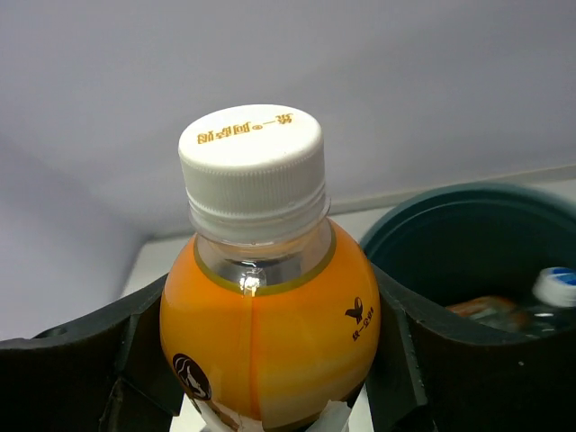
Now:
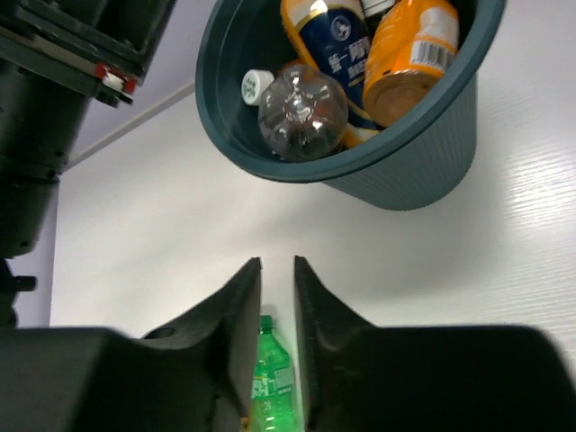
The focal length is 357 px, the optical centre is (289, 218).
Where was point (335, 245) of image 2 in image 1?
out of view
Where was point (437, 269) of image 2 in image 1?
out of view
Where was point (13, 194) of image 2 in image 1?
moved
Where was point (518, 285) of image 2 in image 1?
out of view
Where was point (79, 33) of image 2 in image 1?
moved
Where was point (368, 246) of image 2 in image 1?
out of view
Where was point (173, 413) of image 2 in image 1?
on the gripper
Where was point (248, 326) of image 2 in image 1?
on the gripper
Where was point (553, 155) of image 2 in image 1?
out of view
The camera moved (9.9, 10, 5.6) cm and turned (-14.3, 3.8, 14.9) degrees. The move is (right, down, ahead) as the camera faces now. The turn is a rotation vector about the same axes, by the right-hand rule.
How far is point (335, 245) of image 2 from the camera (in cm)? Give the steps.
Match in image 1: out of view, so can't triangulate
Depth ≈ 47.0 cm
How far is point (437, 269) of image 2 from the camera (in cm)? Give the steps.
Match in image 1: out of view, so can't triangulate
Depth ≈ 39.7 cm
